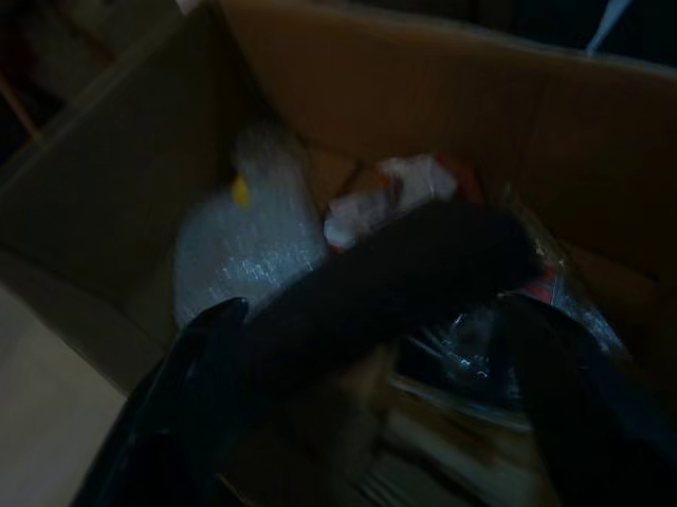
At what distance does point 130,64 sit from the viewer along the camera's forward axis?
0.357m

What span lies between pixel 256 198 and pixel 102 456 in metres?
0.351

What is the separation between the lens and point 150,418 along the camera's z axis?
65mm

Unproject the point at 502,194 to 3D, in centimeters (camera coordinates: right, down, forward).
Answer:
(13.2, -4.2, 34.4)

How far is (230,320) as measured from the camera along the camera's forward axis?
3.85 inches

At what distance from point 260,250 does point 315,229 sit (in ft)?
0.165

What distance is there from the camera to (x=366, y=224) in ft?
1.168

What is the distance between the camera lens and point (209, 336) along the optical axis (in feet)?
0.274

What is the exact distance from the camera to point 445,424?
277 millimetres

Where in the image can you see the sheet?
[402, 275]

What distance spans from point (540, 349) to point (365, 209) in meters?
0.284

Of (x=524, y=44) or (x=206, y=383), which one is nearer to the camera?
(x=206, y=383)

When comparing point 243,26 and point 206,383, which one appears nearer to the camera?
point 206,383

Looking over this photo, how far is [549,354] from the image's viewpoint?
0.266 feet

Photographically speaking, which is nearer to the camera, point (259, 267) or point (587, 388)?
point (587, 388)

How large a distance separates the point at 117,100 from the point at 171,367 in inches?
13.84

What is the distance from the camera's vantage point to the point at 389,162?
15.85 inches

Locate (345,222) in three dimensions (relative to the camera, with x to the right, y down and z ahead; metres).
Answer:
(0.005, -0.021, 0.363)
